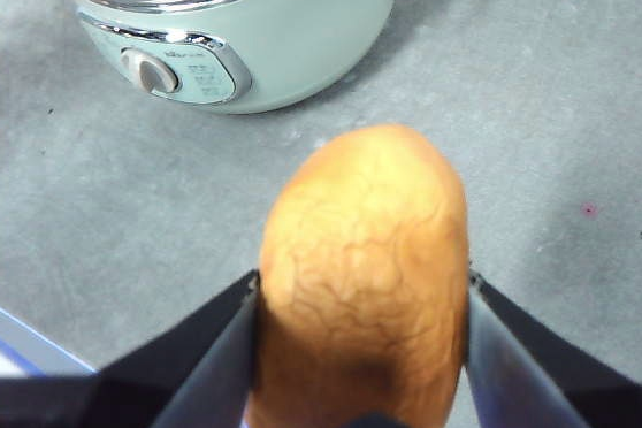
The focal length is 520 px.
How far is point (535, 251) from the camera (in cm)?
35.4
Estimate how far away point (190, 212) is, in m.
0.404
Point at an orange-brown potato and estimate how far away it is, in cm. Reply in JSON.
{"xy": [365, 258], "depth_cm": 9.9}
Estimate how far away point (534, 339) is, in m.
0.097
